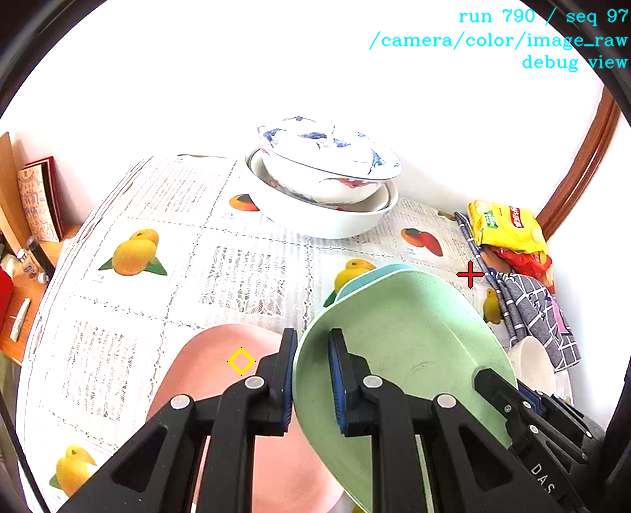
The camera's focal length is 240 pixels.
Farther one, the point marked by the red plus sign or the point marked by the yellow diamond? point marked by the red plus sign
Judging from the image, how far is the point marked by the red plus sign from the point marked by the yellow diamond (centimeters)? 36.4
